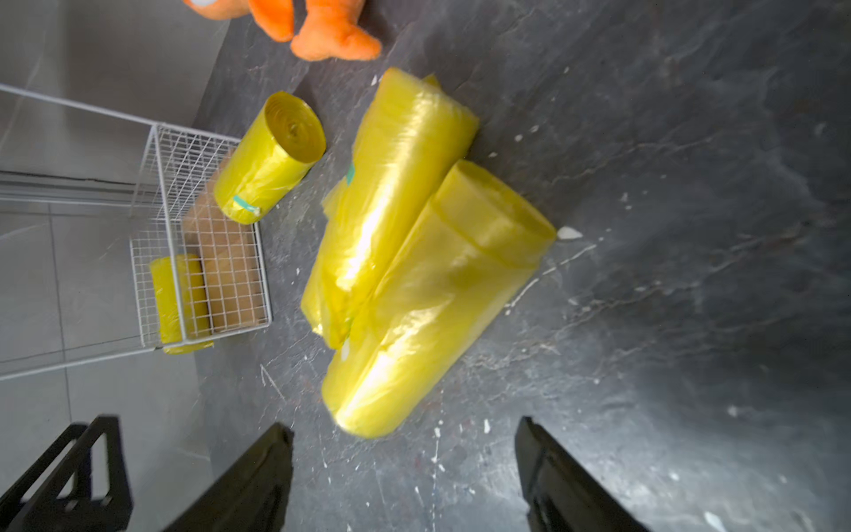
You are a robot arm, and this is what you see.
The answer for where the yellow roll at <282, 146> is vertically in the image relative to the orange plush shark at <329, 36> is down.
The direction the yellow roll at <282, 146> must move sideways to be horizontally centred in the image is right.
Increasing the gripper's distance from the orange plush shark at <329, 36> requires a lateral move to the right.
